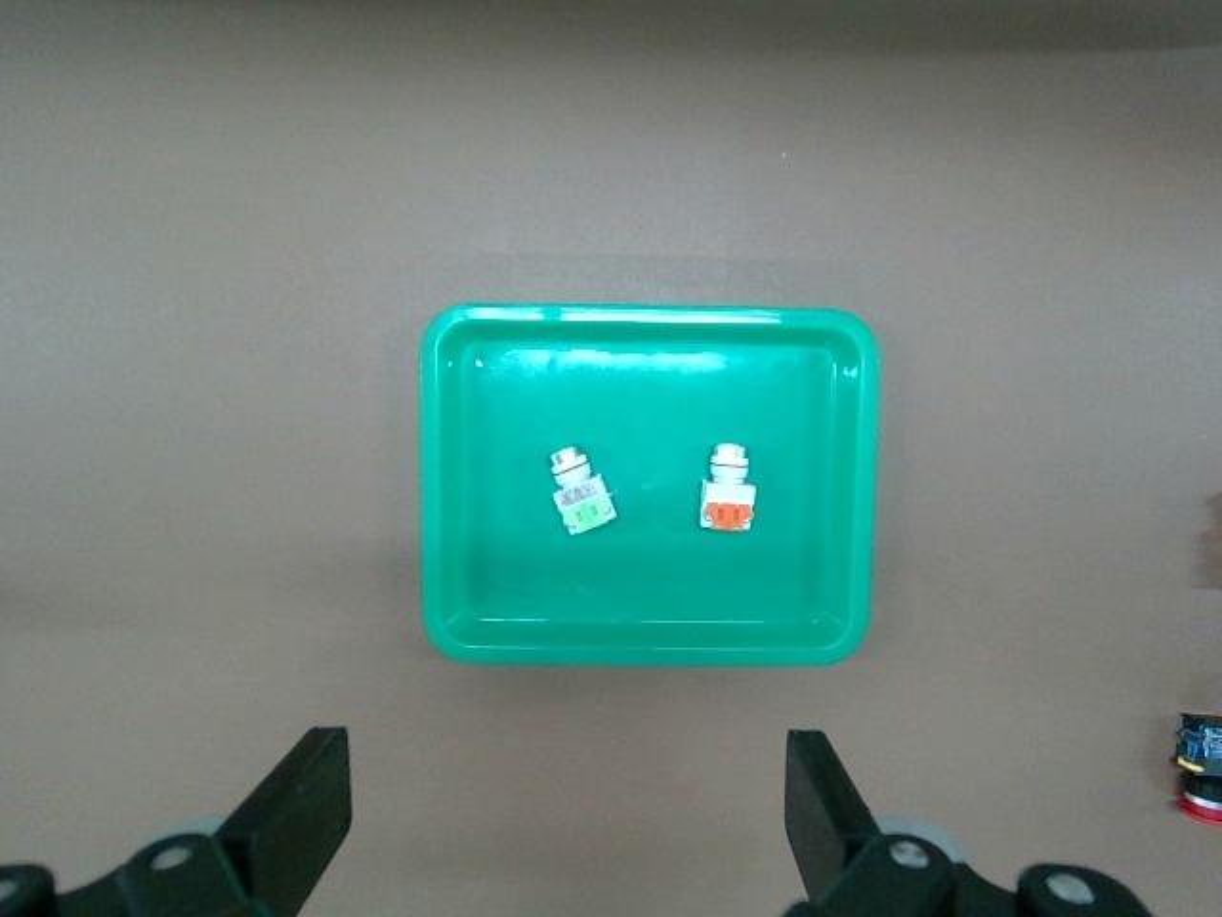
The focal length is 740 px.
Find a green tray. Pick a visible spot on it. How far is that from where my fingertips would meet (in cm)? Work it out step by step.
Where the fingertips would meet: pixel (570, 747), depth ≈ 16.4 cm
Green tray: pixel (642, 386), depth ≈ 56.0 cm
Ahead = object depth − fingertip depth = 56.0 − 16.4 = 39.6 cm
Right of the fingertips ≈ 3.0 cm
Down from the fingertips ≈ -12.3 cm
Distance = √(ahead² + right² + down²) = √(39.6² + 3.0² + (-12.3)²) = 41.6 cm
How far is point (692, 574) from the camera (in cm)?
57.2
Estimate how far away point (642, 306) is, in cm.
53.4
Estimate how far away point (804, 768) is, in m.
0.133
